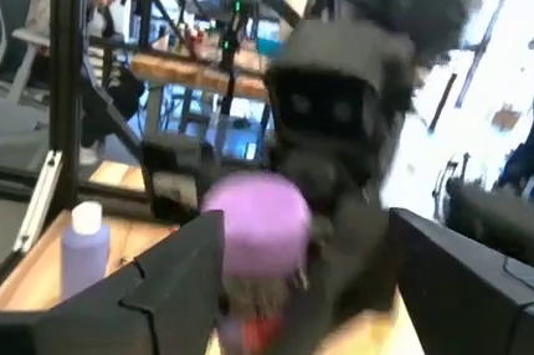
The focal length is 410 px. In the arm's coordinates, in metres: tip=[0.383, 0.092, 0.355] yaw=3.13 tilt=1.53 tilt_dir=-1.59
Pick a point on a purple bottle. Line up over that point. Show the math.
Purple bottle: pixel (87, 233)
Spot straight below the gripper: (288, 337)
Offset right in the image ≈ -0.176 m
Offset up in the image ≈ 0.265 m
Image right, in the arm's axes = (cos(yaw), sin(yaw)) = (cos(3.13), sin(3.13)) = (-1.000, 0.012)
Image up, in the arm's axes = (-sin(yaw), cos(yaw)) = (-0.012, -1.000)
Move = offset right · image right + offset up · image up = -0.176 · (-1.000, 0.012) + 0.265 · (-0.012, -1.000) = (0.173, -0.267) m
New position = tip + move = (0.383, 0.092) + (0.173, -0.267) = (0.556, -0.175) m
Distance to move = √(0.173² + (-0.267)²) = 0.318 m
Lined up to begin with (within 0.02 m)? 0.318 ≥ 0.02, so no
